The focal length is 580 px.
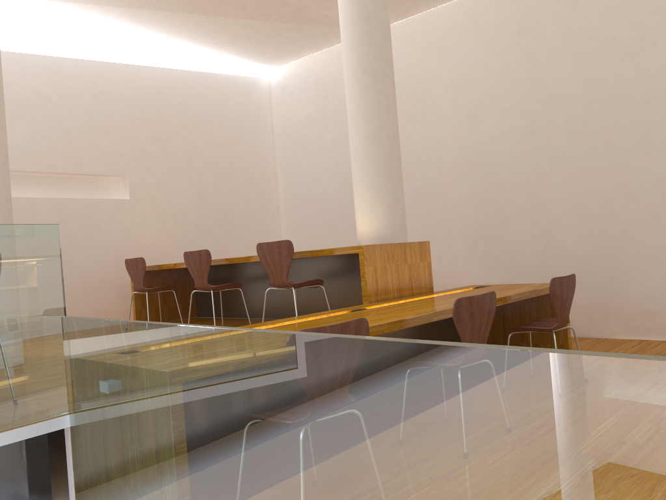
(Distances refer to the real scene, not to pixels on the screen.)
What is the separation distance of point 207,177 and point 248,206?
0.72 m

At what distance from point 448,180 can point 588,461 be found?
18.5 feet

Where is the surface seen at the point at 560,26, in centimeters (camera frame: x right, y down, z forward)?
(210, -206, 532)

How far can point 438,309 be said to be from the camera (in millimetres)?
3011

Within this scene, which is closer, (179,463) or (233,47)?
(179,463)

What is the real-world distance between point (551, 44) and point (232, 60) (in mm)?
4080

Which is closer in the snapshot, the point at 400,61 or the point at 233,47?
the point at 400,61

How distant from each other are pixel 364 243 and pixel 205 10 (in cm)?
313

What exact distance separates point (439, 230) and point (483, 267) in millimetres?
651

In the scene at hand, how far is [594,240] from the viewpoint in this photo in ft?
17.1

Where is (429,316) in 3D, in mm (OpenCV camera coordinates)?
(483, 333, 2882)

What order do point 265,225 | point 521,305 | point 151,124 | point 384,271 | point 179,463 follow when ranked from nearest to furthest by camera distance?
1. point 179,463
2. point 384,271
3. point 521,305
4. point 151,124
5. point 265,225

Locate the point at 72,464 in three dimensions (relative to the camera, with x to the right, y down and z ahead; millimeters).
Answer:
(-1050, 864, 2325)

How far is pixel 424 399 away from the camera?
0.95 meters

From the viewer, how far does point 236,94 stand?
25.2 ft

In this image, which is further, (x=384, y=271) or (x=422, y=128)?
(x=422, y=128)

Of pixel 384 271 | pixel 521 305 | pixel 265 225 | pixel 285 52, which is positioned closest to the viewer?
pixel 384 271

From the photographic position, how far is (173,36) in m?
6.62

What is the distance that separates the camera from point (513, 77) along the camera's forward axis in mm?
5651

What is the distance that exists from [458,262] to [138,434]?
15.7 ft

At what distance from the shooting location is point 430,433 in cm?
94

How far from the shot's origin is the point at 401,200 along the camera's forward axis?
480 centimetres

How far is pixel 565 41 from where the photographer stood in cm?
529
